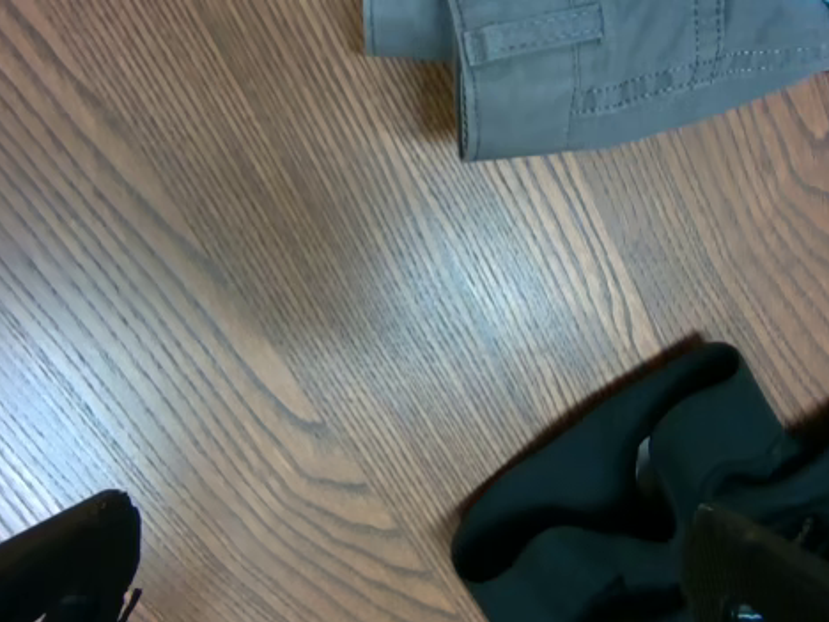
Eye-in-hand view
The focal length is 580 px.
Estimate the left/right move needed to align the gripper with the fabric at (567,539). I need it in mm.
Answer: 75 mm to the right.
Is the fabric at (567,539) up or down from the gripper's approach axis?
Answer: Down.
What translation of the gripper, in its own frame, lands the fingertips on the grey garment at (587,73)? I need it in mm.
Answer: 57 mm to the right, 62 mm up, 136 mm forward.
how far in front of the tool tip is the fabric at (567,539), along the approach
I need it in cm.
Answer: ~13.5 cm.
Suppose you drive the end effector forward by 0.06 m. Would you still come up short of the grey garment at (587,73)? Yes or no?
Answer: Yes.
